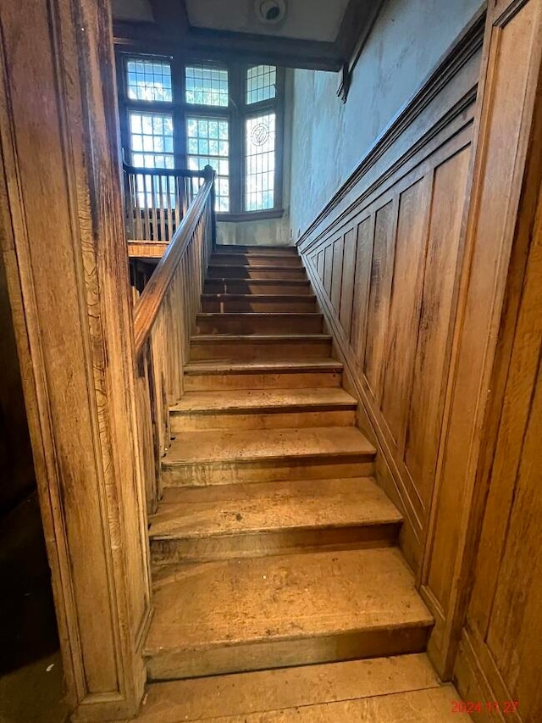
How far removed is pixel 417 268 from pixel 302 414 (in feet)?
3.37

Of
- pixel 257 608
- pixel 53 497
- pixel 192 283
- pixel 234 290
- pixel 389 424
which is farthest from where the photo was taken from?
pixel 234 290

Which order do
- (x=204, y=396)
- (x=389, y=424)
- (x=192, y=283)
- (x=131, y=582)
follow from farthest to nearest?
1. (x=192, y=283)
2. (x=204, y=396)
3. (x=389, y=424)
4. (x=131, y=582)

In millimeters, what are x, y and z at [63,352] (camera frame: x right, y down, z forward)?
(-487, -22, 731)

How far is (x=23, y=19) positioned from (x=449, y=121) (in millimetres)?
1193

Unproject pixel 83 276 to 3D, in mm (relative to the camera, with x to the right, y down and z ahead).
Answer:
(-431, -195, 717)

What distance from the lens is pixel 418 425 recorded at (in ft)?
4.20

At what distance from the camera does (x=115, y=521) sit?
0.84m

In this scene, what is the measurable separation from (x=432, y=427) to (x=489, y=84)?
1.05m

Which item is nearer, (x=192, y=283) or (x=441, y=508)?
(x=441, y=508)

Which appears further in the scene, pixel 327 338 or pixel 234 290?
pixel 234 290

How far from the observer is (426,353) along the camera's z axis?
4.00 ft

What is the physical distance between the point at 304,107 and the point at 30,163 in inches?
194

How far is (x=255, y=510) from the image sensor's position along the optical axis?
1.41 meters

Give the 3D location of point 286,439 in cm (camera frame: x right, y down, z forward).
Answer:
(9, 44, 175)

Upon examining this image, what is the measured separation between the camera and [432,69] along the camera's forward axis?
1.10 meters

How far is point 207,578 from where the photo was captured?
48.5 inches

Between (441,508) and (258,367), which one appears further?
(258,367)

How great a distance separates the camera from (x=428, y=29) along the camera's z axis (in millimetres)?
1223

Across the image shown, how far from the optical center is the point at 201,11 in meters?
1.90

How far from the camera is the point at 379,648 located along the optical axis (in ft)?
3.61

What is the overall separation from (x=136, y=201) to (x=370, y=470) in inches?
160

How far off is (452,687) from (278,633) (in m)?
0.58
